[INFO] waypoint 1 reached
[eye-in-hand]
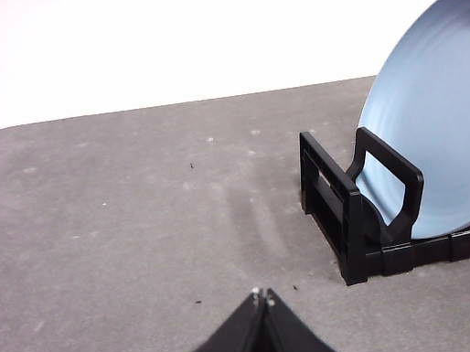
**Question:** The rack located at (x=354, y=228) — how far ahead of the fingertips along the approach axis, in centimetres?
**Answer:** 14.9

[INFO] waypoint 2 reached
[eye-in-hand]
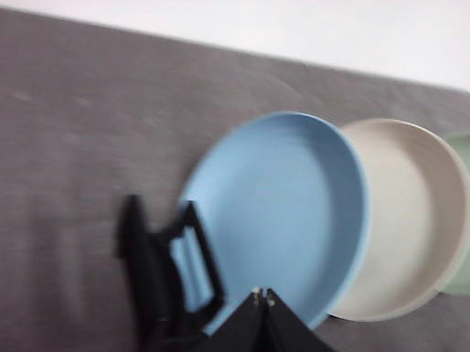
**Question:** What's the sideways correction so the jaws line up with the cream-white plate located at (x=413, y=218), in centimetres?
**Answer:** right by 14.5

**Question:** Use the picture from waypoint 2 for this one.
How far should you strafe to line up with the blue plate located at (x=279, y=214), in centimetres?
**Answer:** right by 1.5

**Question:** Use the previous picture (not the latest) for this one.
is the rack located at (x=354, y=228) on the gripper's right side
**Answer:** Yes

